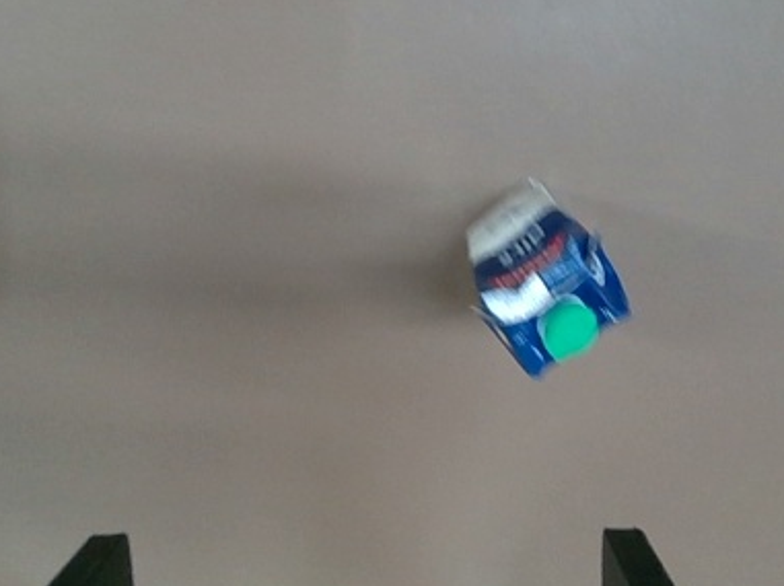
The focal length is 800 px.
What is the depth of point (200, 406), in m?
0.694
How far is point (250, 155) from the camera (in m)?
0.643
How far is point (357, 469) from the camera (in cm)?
70.5
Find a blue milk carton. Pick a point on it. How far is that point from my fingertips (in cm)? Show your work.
Where the fingertips would meet: at (368, 543), depth ~ 16.4 cm
Blue milk carton: at (550, 290), depth ~ 46.1 cm
Forward = object depth - fingertip depth = 46.1 - 16.4 = 29.7 cm
Right of the fingertips ~ 8.6 cm
Down from the fingertips ~ -3.8 cm
Total distance = sqrt(forward**2 + right**2 + down**2) = sqrt(29.7**2 + 8.6**2 + (-3.8)**2) = 31.2 cm
